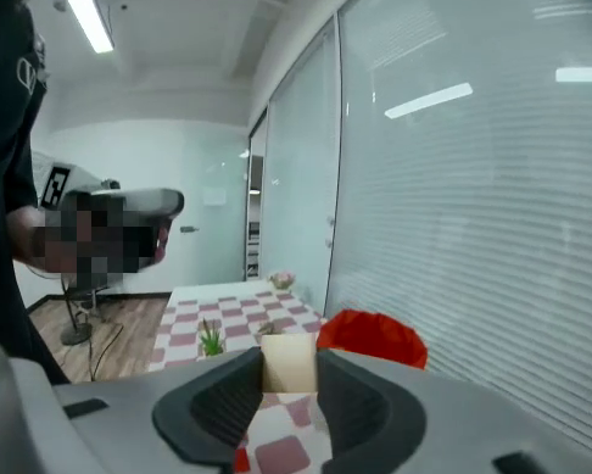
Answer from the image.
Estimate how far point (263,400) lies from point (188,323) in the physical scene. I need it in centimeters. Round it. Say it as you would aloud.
Forty-one centimetres

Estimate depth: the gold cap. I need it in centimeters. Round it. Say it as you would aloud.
No gold cap visible

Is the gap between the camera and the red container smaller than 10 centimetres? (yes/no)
No

